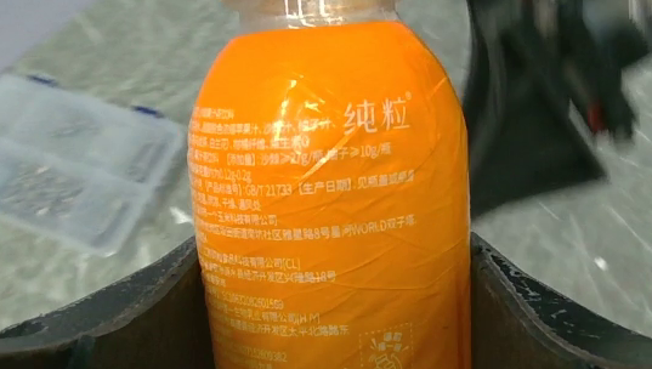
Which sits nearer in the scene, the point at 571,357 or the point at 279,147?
the point at 571,357

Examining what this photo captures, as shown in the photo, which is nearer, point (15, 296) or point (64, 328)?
point (64, 328)

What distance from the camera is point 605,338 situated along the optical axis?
2.80 inches

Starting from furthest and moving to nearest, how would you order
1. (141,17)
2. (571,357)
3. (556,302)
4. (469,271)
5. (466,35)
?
(141,17), (466,35), (469,271), (556,302), (571,357)

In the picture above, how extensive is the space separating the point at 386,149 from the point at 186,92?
1.679 ft

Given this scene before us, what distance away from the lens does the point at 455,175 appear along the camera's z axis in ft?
0.343

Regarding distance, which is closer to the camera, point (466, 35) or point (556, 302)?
point (556, 302)

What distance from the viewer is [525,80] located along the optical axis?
218 millimetres

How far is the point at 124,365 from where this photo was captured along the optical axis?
80 mm

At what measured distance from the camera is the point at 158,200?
51.1cm

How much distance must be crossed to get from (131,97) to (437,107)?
0.531 metres

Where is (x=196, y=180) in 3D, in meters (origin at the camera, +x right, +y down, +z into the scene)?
(-0.026, -0.001, 0.109)

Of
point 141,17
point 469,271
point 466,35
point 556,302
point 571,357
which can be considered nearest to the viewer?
point 571,357

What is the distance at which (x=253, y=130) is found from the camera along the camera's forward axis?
0.096m

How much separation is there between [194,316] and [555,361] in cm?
7.1

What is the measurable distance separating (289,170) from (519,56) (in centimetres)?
15.5

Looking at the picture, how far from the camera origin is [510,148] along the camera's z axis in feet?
0.791

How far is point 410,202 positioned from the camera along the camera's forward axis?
0.097 metres

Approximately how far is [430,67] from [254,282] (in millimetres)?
55

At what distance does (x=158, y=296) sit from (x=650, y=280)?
47.3cm

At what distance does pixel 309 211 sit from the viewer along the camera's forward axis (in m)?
0.095

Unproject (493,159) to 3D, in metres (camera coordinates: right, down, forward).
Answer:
(0.081, -0.012, 0.247)

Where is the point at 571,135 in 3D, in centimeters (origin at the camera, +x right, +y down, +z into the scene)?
(11.2, -2.3, 23.0)
